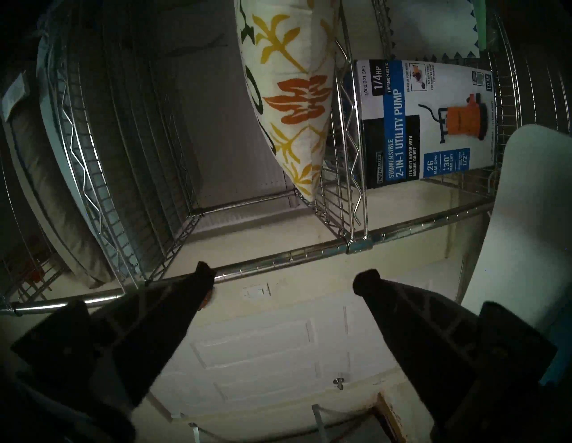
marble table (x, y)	No marble table in view.
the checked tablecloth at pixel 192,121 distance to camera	No checked tablecloth in view.
post position in the image	278,260
